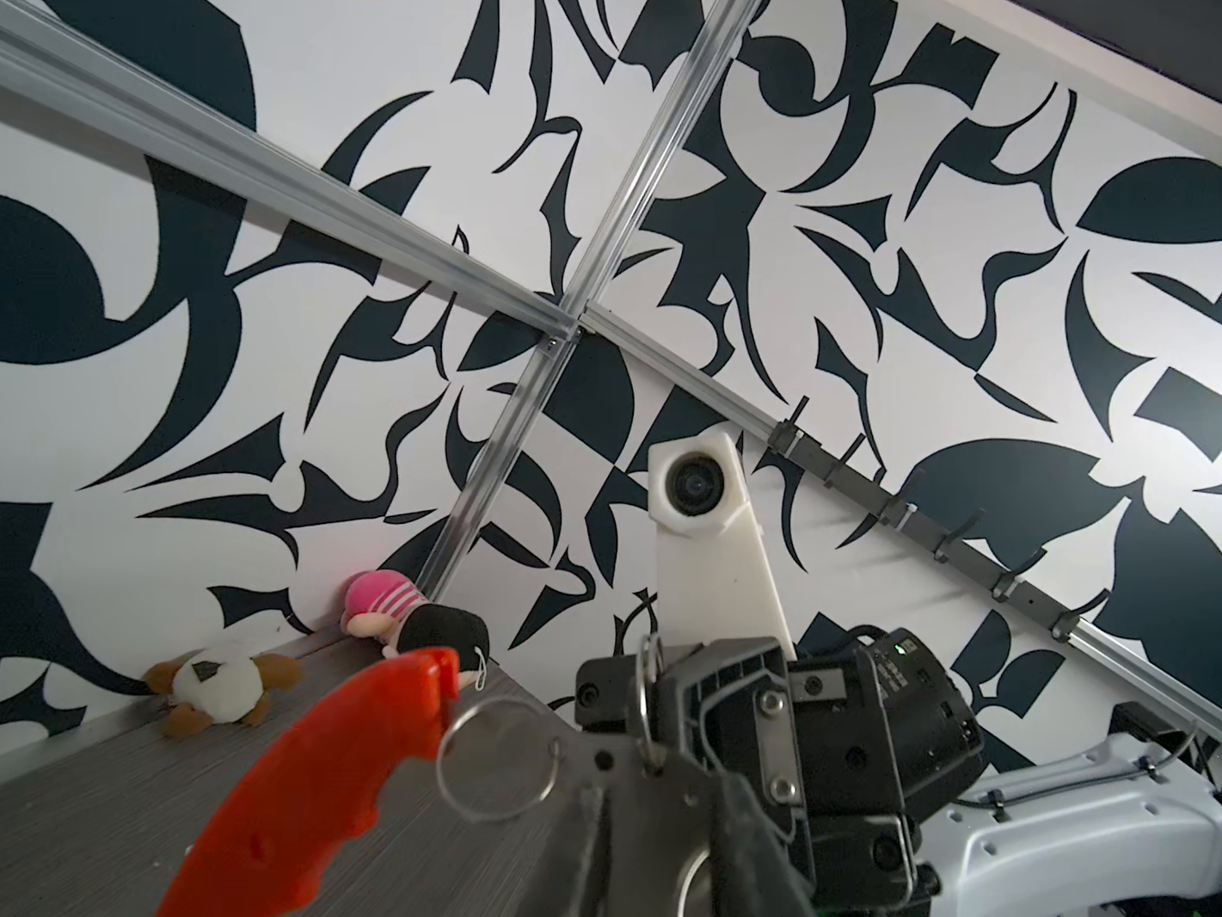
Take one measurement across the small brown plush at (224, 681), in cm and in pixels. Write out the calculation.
True size ≈ 6.6 cm
Edges: (213, 646), (238, 721)
Size in pixels = √((238 − 213)² + (721 − 646)²) = 79 px
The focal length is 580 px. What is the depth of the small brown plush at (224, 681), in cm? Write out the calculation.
Depth = focal length × true size / size in pixels = 580 × 6.6 / 79 = 48.5 cm
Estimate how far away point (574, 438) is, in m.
0.813
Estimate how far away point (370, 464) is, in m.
0.612
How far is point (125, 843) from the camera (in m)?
0.385
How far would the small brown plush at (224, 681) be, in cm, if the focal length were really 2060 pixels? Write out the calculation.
Depth = focal length × true size / size in pixels = 2060 × 6.6 / 79 = 172.1 cm
